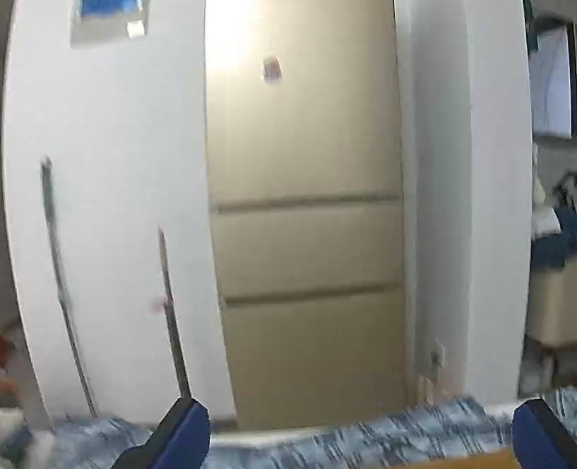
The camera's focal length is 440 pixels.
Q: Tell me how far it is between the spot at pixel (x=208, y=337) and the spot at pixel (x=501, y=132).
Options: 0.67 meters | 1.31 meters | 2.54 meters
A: 1.31 meters
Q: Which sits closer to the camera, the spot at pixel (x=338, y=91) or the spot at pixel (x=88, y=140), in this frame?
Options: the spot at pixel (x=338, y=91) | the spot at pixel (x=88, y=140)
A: the spot at pixel (x=338, y=91)
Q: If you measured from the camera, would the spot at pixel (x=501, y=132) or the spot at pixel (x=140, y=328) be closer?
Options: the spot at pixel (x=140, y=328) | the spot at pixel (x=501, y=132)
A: the spot at pixel (x=501, y=132)
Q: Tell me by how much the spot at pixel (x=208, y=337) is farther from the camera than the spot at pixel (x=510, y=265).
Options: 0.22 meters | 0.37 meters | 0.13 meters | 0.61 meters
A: 0.37 meters
